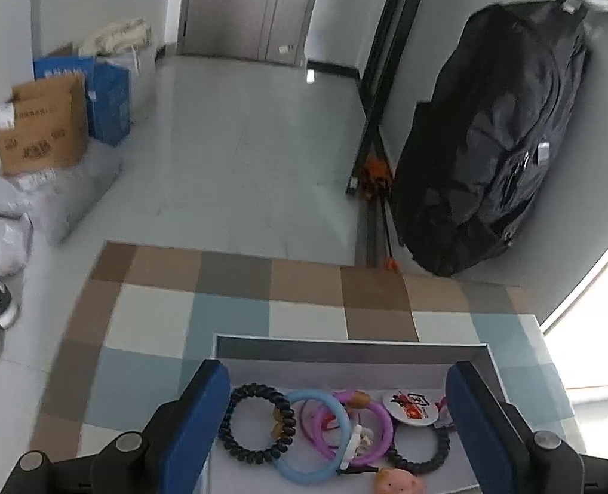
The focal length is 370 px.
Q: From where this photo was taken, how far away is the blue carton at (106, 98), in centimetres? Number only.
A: 102
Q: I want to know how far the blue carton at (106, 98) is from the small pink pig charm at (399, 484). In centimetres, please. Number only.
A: 127
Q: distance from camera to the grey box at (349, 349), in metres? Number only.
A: 0.21
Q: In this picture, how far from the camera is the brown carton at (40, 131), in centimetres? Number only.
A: 77
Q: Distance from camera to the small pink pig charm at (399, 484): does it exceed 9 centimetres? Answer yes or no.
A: yes
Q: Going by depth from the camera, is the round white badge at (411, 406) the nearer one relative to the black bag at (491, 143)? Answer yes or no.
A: yes
